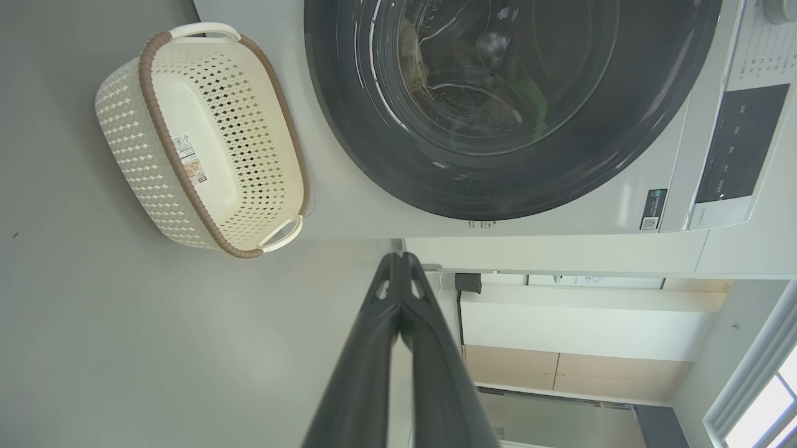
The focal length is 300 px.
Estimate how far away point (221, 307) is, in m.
0.527
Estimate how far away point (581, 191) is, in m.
0.409
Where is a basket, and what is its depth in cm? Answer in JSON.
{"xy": [195, 116], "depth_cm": 48.8}
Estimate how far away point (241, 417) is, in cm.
55.8
